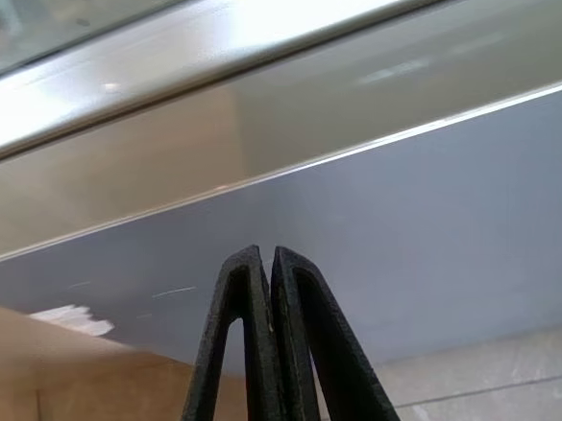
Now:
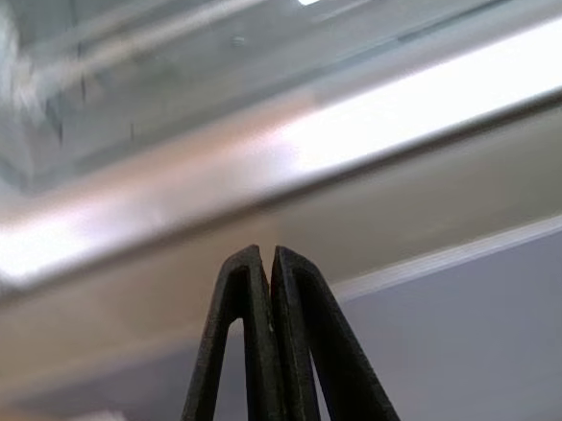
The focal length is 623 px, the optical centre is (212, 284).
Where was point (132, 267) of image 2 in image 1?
[84, 138]
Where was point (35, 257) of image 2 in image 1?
out of view
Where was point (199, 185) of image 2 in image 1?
[156, 45]
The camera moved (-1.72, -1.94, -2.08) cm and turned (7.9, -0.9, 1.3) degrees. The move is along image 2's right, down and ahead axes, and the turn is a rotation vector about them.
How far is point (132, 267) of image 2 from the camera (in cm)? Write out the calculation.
Same point in image 1: (84, 138)
Lens distortion: small
With the camera's turn undone = (84, 138) rotated by (-7.9, 0.9, -1.3) degrees = (95, 229)
Parallax in y = 229 − 267 = -38 px
Pixels from centre = 229 − 284 = -55 px
Depth = (focal length × move down − pixels from centre × move ahead) / parallax = (623 × (-1.94) − (-55) × (-2.08)) / (-38) = (-1208.62 − 114.4) / (-38) = -1323.02 / (-38) = 34.8 cm
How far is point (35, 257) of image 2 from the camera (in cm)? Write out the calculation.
Same point in image 1: out of view, so can't triangulate
Estimated depth ≈ 36.7 cm
